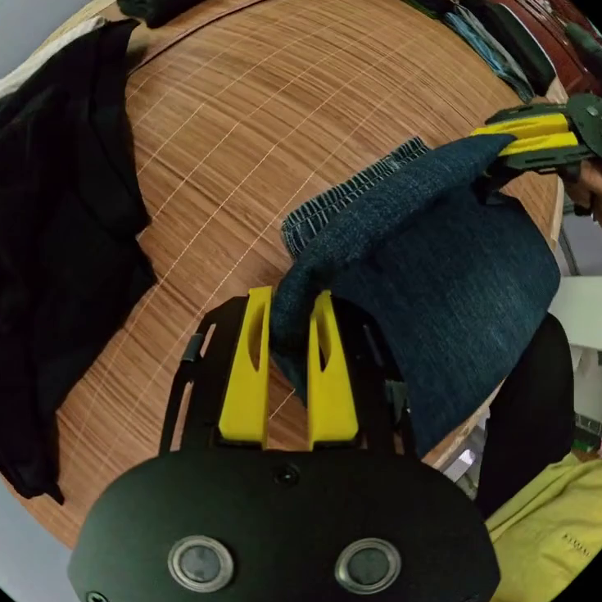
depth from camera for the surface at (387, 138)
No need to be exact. 306 mm
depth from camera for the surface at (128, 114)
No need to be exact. 251 mm
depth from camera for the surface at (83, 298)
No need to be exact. 193 mm
